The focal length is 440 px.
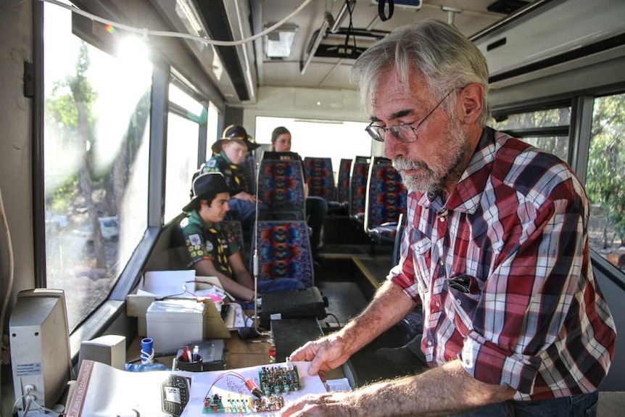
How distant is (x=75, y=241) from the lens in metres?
1.86

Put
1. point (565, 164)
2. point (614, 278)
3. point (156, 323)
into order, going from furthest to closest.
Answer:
point (614, 278) → point (156, 323) → point (565, 164)

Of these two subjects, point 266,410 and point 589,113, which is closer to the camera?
point 266,410

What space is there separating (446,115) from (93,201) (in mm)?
1714

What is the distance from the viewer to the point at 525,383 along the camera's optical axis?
2.64ft

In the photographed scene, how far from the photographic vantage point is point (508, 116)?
13.9ft

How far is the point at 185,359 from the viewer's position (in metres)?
1.43

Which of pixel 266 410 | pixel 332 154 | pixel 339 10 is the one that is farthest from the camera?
pixel 332 154

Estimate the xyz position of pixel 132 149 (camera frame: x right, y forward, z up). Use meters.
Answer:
(-1.11, 2.73, 0.37)

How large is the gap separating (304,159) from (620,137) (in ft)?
16.4

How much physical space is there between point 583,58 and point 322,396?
2890 millimetres

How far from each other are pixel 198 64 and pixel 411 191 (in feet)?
10.9

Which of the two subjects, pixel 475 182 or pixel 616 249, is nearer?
pixel 475 182

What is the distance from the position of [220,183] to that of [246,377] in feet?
6.45

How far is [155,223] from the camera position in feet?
9.89

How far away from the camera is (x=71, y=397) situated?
3.41 ft

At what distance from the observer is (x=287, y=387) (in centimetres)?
116

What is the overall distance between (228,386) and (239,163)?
12.5ft

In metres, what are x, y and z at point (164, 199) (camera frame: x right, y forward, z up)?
(-1.05, 3.14, 0.07)

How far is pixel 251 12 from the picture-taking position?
376cm

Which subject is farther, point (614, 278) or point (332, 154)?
point (332, 154)

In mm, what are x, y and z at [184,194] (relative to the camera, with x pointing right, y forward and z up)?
(-1460, 5035, 157)

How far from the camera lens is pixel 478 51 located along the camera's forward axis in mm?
1108
